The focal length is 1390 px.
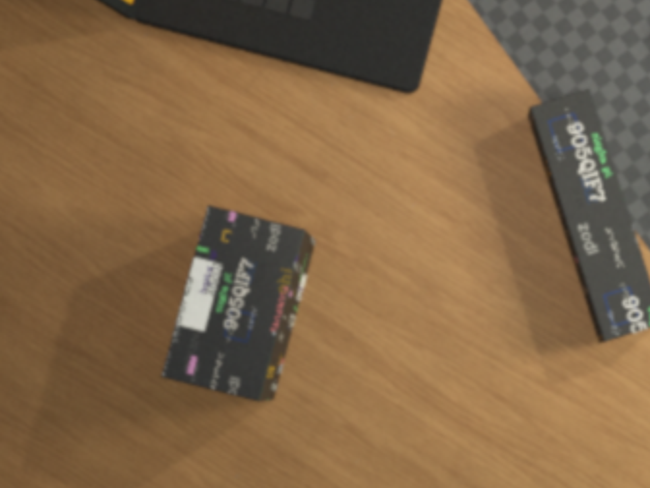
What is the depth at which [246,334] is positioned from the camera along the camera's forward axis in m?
0.984

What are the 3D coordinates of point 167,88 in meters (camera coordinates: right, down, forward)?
(-0.118, -0.118, 1.085)

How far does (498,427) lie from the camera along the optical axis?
103.7cm

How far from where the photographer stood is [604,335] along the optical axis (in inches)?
39.18

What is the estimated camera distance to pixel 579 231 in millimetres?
1004

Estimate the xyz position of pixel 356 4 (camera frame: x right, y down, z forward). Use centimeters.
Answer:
(2.5, -18.1, 106.5)

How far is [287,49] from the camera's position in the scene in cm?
106.7

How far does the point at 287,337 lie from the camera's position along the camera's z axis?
1040mm

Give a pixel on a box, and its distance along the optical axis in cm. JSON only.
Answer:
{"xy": [594, 215], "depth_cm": 100.4}

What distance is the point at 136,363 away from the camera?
3.502ft

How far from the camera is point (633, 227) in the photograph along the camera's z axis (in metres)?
1.001
